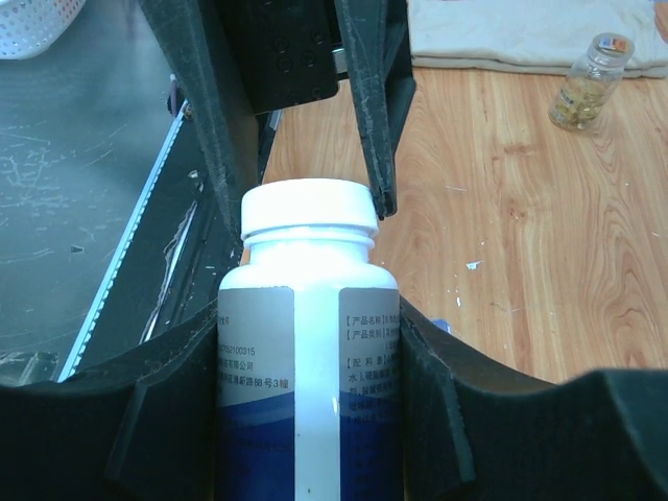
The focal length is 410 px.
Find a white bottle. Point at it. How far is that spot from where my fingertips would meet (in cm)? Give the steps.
Where the fingertips would meet: pixel (313, 301), depth ≈ 14.9 cm
White bottle: pixel (309, 391), depth ≈ 8.7 cm
Ahead = object depth - fingertip depth = 8.7 - 14.9 = -6.2 cm
Right of the fingertips ≈ 0.2 cm
Down from the fingertips ≈ 1.1 cm
Total distance = √(ahead² + right² + down²) = √((-6.2)² + 0.2² + 1.1²) = 6.3 cm
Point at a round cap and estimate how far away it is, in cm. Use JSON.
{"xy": [295, 203], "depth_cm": 9.6}
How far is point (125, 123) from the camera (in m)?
0.494
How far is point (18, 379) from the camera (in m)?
0.344
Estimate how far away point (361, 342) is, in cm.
9.2
